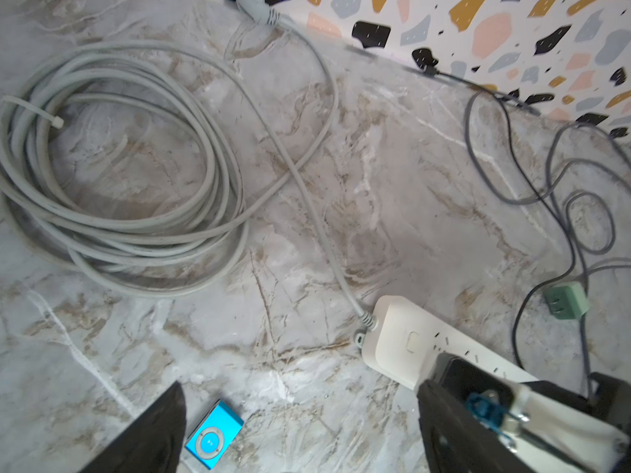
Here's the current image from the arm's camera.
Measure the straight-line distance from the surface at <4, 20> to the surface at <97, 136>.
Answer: ~0.140 meters.
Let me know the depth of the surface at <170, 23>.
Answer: ~0.308 meters.
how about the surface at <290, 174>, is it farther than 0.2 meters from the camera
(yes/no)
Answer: Yes.
